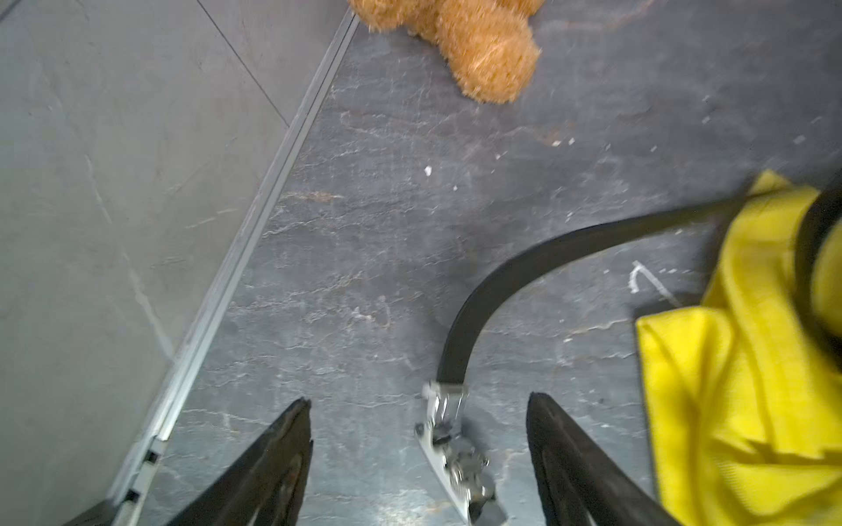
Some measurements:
What up/down adjustment of the end effector, in its own frame, centers it on the metal buckle?
Options: down by 12.7 centimetres | up by 12.7 centimetres
=> down by 12.7 centimetres
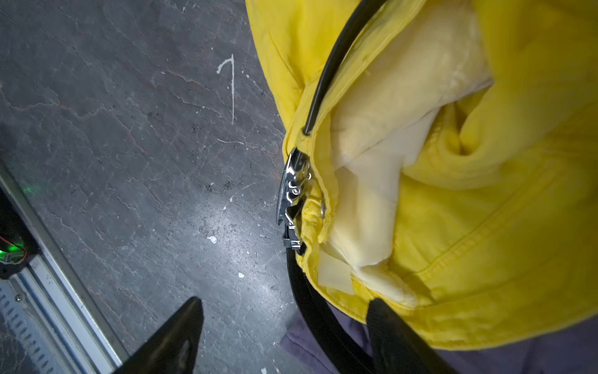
What up/down adjustment of the end effector, in its own frame, centers it on the chrome buckle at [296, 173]?
Options: down by 2.6 centimetres | up by 2.6 centimetres
=> up by 2.6 centimetres
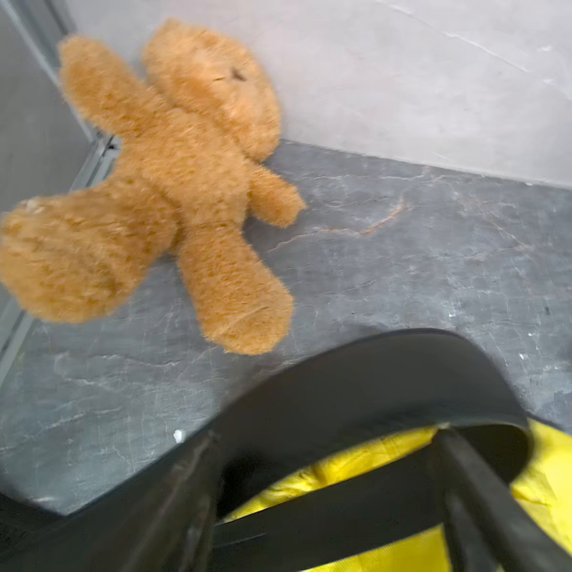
What up/down adjustment of the end effector, in its own frame, centers it on the yellow garment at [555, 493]?
Options: up by 19.1 centimetres | down by 19.1 centimetres
=> down by 19.1 centimetres
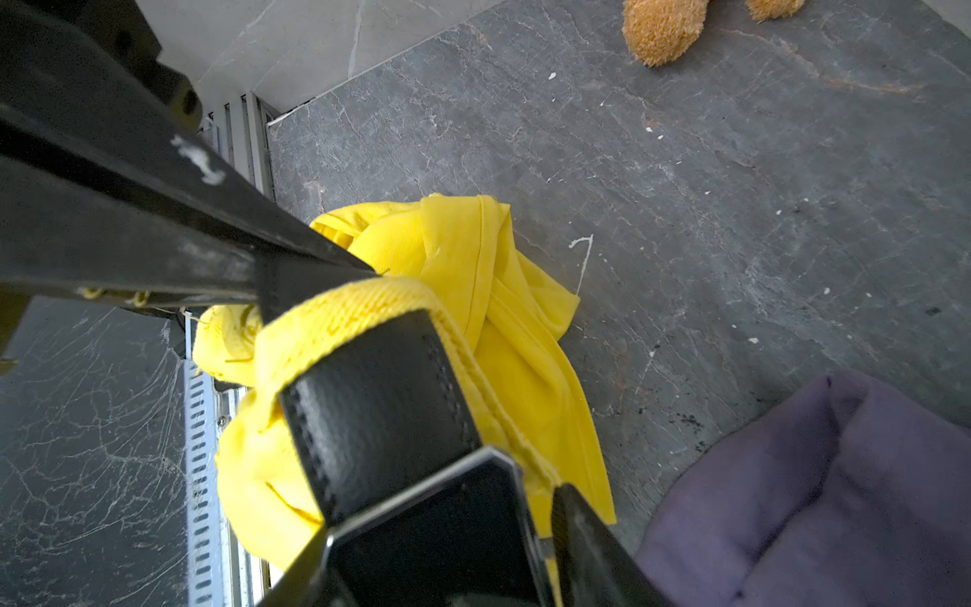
What up/down adjustment of the end effector, in its own frame, centers it on the cloth at [440, 247]?
=> up by 0.3 centimetres
